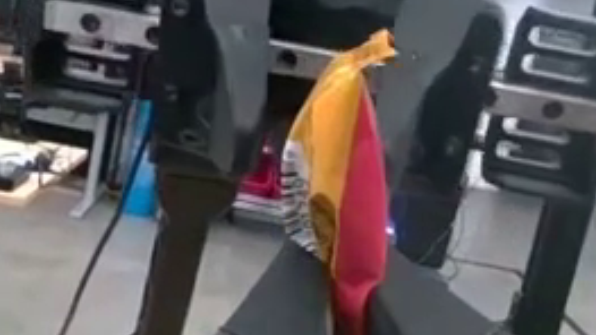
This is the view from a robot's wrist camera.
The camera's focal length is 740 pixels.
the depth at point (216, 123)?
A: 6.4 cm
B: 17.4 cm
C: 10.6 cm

B

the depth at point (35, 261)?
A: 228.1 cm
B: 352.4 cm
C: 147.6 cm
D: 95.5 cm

B

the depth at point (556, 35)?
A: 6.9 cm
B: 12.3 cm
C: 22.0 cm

C

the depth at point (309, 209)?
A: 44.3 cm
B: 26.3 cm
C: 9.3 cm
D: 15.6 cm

C

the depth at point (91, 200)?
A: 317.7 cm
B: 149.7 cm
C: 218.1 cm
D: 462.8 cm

D

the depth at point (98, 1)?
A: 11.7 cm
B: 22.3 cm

B

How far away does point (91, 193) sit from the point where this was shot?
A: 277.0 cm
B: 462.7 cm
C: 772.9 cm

B

